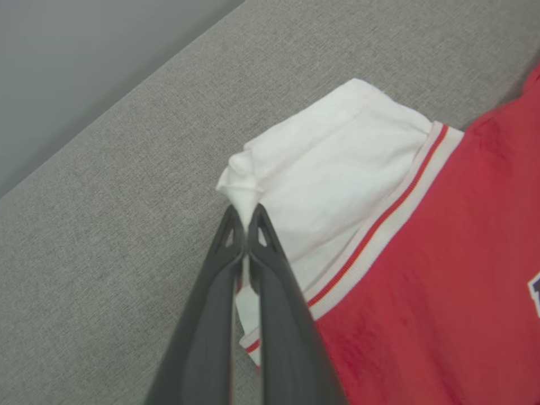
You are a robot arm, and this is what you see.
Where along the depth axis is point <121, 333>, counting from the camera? That's 15.9 centimetres.
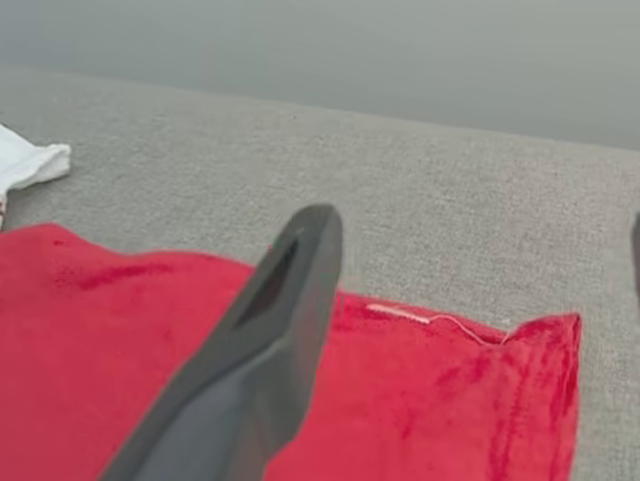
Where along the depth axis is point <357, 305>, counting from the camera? That's 31.6 centimetres.
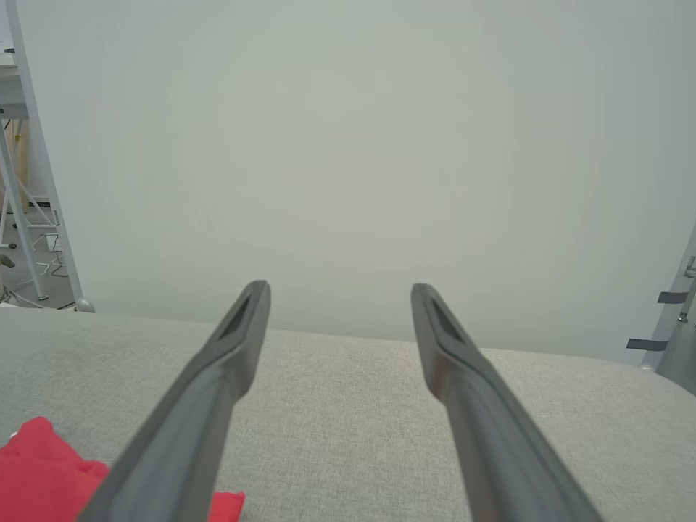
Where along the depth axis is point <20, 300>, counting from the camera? That's 132.0 centimetres.
